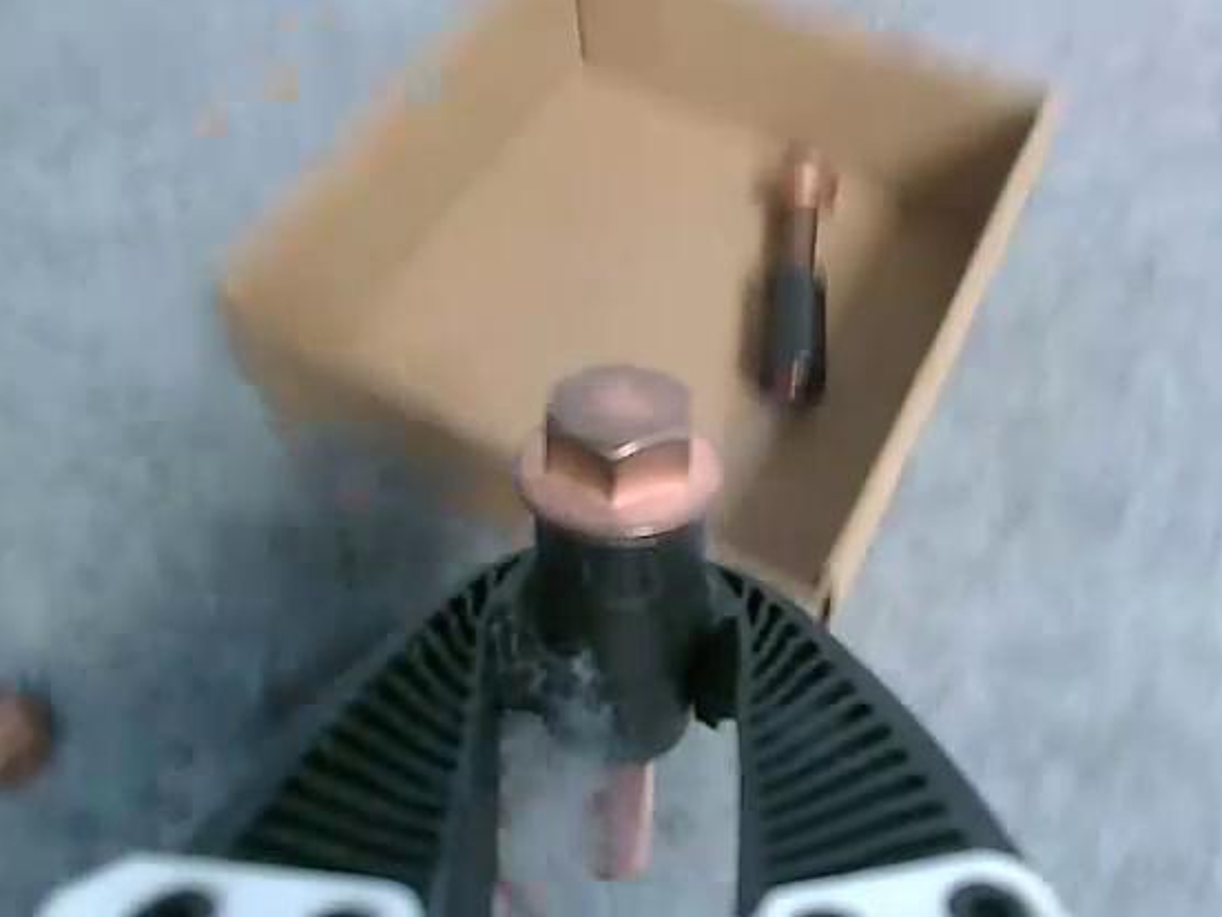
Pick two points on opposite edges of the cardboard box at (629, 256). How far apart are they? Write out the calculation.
Real size ≈ 15.0 cm
Endpoints: (338, 154), (948, 369)
Size in the image = sqrt((948 - 338)^2 + (369 - 154)^2) = 647 px
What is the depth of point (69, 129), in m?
0.309
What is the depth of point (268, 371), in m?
0.237
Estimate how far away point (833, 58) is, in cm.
28.0
